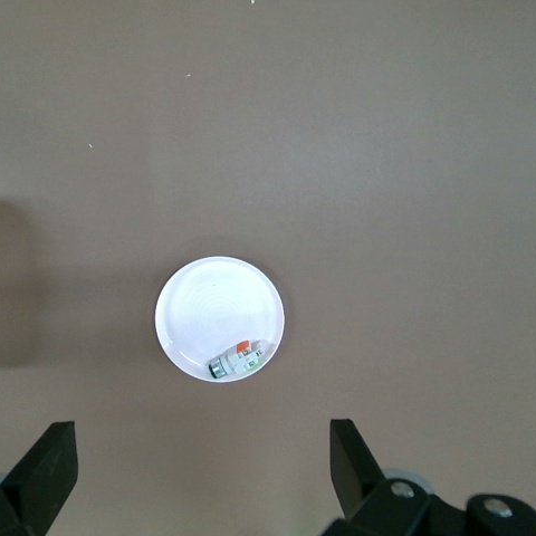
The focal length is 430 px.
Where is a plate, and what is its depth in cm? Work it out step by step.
Location: (220, 302)
Edges: (155, 319), (284, 319)
Apparent span = 284 - 155 = 129 px
Actual span ≈ 18.5 cm
Depth = focal length × actual span / apparent span = 430 × 18.5 / 129 = 61.7 cm
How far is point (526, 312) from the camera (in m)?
0.62
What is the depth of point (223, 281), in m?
0.62
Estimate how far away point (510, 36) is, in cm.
57.2
